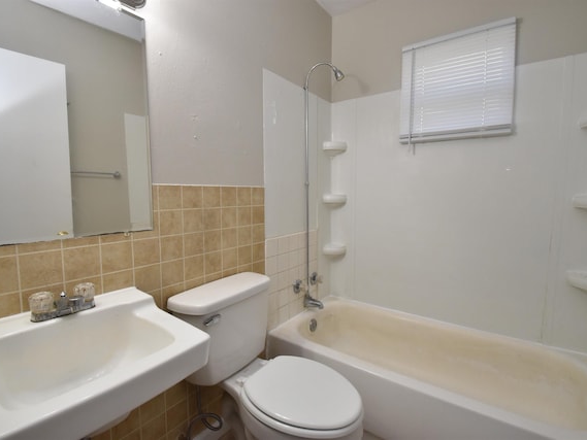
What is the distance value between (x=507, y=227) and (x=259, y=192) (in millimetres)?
1355

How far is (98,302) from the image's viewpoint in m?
0.91

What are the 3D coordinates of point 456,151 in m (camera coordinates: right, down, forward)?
(0.95, -0.40, 1.62)

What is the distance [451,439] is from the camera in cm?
107

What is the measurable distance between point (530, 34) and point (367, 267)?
1.56 m

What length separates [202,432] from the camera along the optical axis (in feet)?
4.18

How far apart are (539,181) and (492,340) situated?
34.8 inches

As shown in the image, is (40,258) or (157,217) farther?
(157,217)

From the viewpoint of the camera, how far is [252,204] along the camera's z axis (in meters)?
1.46

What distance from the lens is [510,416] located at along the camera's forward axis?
991mm

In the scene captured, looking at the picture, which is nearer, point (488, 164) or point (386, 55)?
point (488, 164)

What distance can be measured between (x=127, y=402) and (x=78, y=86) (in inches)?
36.7

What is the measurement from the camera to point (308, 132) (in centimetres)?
182

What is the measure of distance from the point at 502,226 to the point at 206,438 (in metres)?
1.82

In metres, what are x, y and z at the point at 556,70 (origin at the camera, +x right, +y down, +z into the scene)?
(1.28, -0.73, 1.35)

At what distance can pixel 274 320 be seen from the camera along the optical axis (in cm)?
163

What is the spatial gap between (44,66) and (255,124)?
32.1 inches

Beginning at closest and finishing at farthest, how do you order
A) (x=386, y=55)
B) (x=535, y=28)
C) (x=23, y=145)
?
1. (x=23, y=145)
2. (x=535, y=28)
3. (x=386, y=55)

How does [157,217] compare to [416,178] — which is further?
[416,178]

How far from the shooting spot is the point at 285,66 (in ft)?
5.35

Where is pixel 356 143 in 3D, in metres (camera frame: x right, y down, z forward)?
(0.44, -0.54, 1.98)

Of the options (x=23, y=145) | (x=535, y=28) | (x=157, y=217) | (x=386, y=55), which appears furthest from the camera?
(x=386, y=55)

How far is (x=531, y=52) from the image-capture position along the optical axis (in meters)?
1.40
